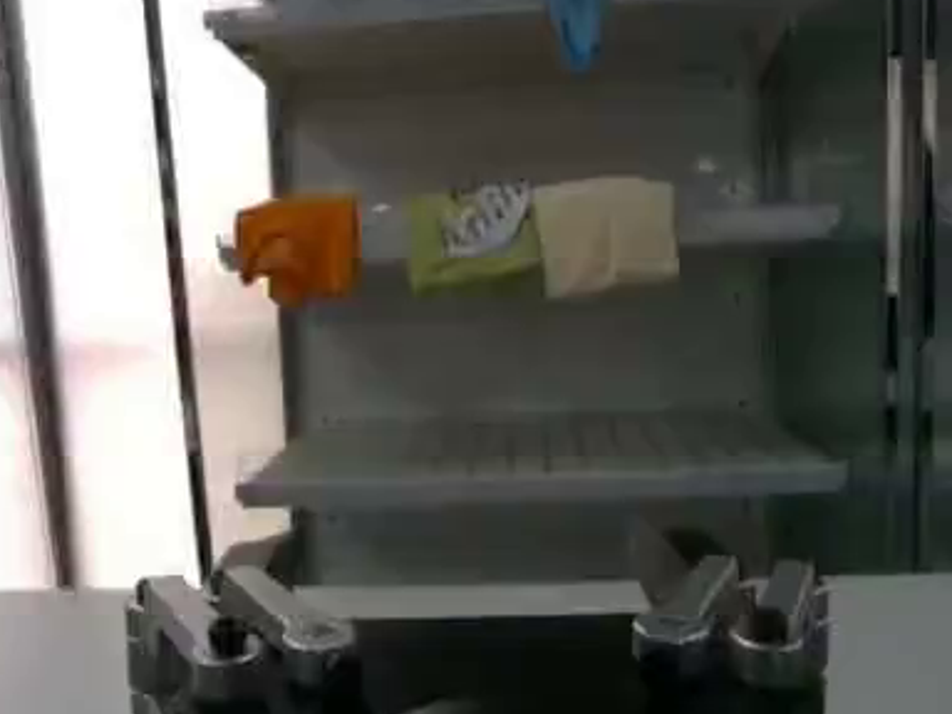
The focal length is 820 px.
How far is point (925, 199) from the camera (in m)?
1.00
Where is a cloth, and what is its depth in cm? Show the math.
Location: (603, 219)
Edge pixels: (541, 243), (674, 224)
Span in the image = √((674 - 541)² + (243 - 224)²) = 134 px
Physical span ≈ 18.6 cm
Distance from the camera = focal length × physical span / span in the image = 820 × 18.6 / 134 = 113.8 cm
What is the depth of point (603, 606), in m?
0.63
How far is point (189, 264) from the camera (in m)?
1.84
